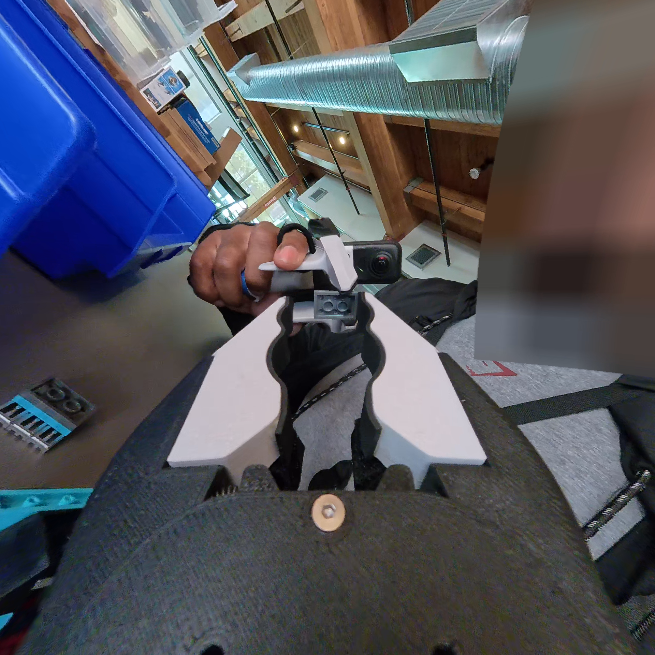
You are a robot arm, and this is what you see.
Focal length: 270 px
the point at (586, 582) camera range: 4.5 cm
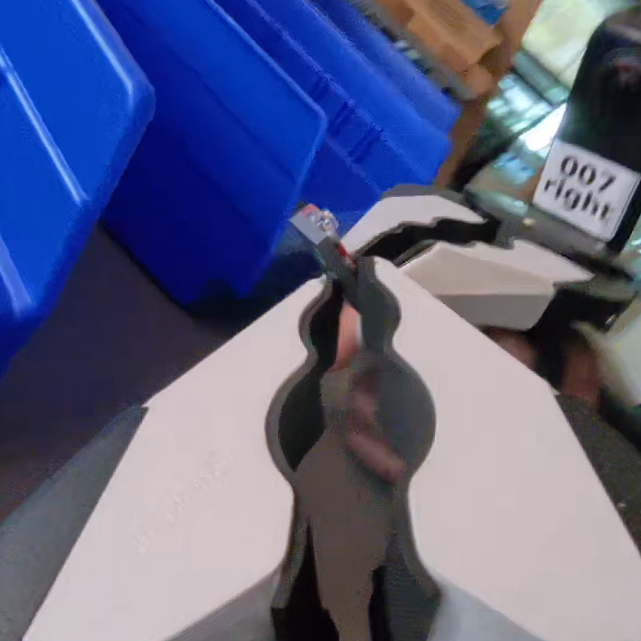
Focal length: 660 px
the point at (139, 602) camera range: 6.8 cm
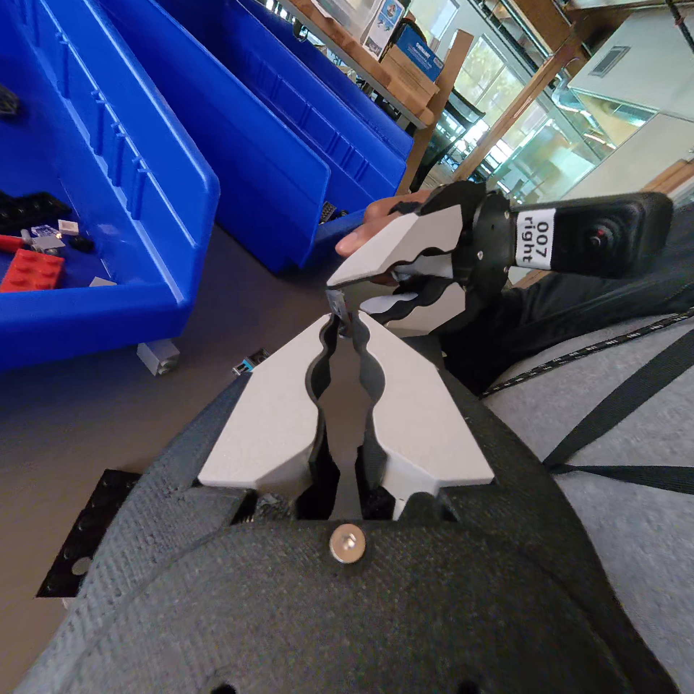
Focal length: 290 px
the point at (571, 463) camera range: 20.4 cm
